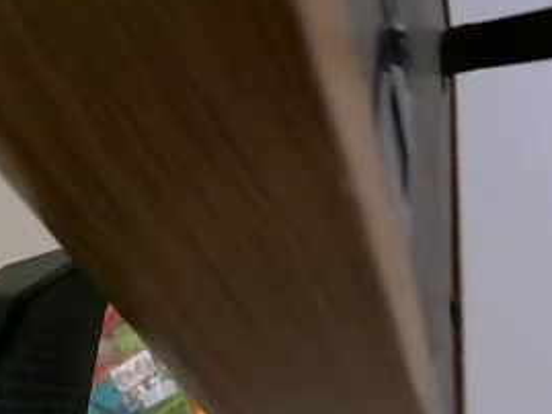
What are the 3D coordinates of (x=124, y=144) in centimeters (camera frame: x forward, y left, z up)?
(6.0, 1.1, 0.5)

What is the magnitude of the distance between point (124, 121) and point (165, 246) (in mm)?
13

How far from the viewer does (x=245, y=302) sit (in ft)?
0.24

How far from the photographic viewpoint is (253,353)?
79mm

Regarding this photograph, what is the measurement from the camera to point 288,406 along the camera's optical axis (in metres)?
0.09

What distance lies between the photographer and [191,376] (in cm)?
8.5

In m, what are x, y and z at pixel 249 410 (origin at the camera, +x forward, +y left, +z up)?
(0.088, 0.003, -0.022)

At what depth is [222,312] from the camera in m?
0.07

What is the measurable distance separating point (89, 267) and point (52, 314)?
0.01 m

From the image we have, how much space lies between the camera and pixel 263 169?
0.197 feet

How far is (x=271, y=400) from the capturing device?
86 millimetres

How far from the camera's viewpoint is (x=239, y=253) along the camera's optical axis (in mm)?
67

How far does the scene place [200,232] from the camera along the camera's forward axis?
0.07 m

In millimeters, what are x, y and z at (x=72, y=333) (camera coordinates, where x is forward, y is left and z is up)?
(84, 21, -13)
